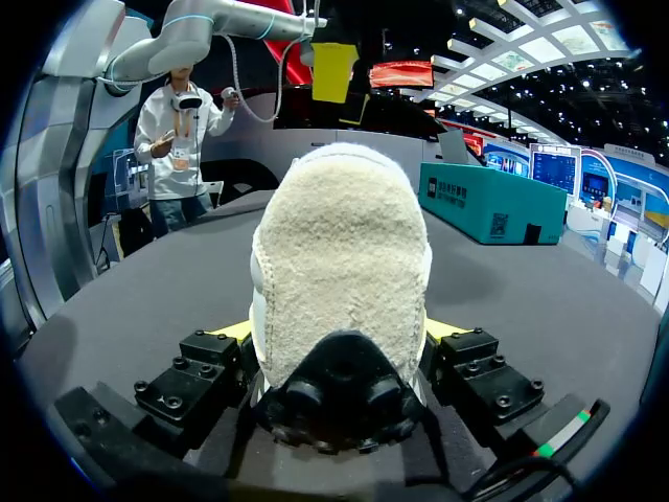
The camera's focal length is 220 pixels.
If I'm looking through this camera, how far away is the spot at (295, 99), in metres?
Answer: 2.19m
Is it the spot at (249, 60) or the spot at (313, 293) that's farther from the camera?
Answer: The spot at (249, 60)
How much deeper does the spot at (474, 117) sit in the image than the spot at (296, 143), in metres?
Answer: 2.11m
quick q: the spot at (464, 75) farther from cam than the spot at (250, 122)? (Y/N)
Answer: Y
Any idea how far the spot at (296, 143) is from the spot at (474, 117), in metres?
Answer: 5.09m
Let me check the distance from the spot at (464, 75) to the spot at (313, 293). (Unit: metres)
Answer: 6.74m
